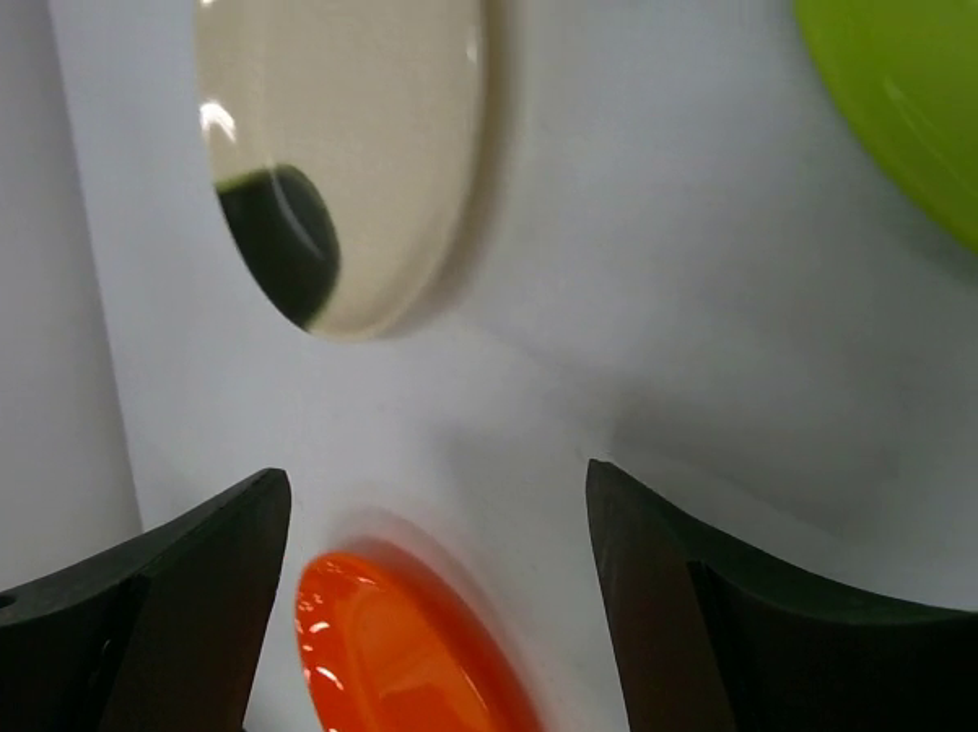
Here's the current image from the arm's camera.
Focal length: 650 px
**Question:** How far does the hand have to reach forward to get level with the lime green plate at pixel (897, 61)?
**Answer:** roughly 1.2 cm

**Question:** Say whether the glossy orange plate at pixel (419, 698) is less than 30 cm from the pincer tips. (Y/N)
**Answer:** Y

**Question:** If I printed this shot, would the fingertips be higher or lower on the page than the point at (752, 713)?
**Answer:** higher

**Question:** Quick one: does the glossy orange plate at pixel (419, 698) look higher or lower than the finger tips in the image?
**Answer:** lower

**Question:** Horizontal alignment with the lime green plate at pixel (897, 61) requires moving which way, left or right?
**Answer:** right

